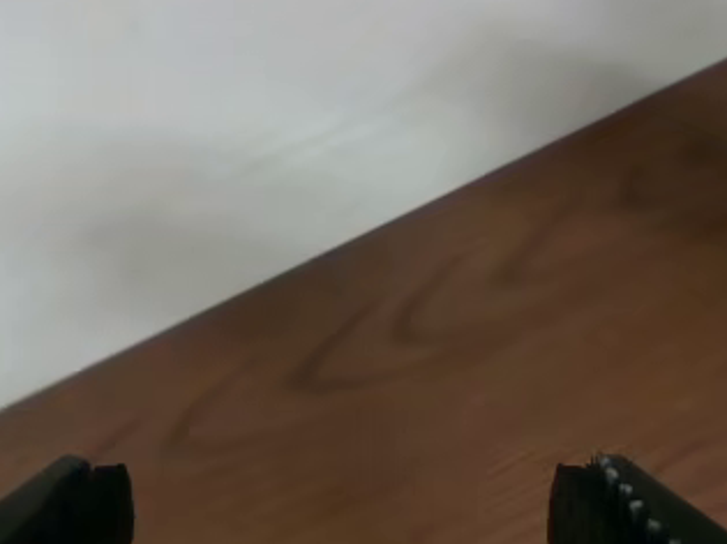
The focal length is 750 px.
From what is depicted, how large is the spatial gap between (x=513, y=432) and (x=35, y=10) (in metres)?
0.436

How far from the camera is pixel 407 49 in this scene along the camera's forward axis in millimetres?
549

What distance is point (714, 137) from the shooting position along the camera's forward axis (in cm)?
71.4

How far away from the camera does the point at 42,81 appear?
431 millimetres

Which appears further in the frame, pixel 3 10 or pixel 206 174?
pixel 206 174

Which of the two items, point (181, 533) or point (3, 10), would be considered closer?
point (3, 10)

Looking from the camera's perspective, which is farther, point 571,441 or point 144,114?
point 571,441

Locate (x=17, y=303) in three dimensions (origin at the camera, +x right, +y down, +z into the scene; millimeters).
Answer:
(-259, 23, 554)

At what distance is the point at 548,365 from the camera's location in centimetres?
60.7

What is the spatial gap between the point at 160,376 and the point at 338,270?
0.180m

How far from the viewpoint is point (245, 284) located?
2.195 ft

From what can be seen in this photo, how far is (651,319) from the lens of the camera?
0.620 metres

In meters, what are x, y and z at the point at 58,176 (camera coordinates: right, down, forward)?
(-0.202, -0.063, 0.486)

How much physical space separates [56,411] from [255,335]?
179mm

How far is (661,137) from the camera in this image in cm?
72.2

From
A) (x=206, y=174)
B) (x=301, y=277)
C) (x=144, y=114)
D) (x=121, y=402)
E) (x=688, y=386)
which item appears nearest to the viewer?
(x=144, y=114)

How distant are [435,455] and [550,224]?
0.238m

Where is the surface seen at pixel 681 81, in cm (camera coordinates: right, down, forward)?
(32.2, -19.3, 75.8)

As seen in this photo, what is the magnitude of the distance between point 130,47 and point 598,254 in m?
0.425

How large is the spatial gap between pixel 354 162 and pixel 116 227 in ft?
0.644

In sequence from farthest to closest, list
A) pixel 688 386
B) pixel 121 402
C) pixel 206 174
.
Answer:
pixel 121 402, pixel 688 386, pixel 206 174

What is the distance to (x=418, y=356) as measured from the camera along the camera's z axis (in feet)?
2.049

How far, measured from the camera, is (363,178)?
636 mm
